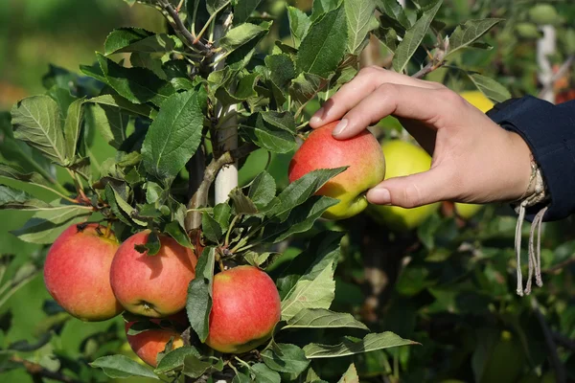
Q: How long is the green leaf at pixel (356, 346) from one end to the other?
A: 8cm
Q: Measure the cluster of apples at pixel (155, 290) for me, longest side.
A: 16cm
